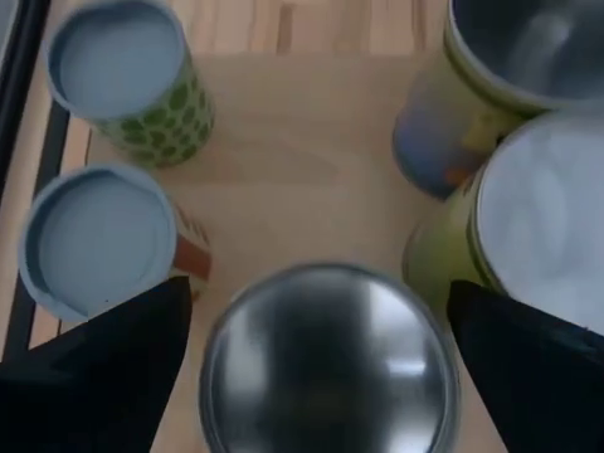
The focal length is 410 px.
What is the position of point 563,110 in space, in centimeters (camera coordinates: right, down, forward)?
(7.7, -3.4, 12.1)

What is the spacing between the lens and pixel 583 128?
0.119 m

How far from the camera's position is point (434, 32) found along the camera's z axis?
408mm

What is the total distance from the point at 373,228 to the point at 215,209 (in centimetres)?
8.4

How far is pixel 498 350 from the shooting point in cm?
8.7

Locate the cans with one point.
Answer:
[326,359]

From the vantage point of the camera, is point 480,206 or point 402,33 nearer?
point 480,206

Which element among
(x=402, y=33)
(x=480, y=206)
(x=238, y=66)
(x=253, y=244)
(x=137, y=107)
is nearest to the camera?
(x=480, y=206)

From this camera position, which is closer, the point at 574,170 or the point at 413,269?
the point at 574,170

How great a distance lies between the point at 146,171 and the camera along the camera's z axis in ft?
0.742

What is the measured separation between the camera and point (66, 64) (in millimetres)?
182

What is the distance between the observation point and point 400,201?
21.7 centimetres

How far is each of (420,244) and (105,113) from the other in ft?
0.477

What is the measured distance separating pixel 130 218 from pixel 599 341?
0.155 metres

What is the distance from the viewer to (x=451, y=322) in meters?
0.108

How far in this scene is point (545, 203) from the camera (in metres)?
0.116

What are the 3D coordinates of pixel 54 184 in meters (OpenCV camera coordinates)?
(-0.101, -0.017, 0.163)

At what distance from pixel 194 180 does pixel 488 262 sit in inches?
6.31
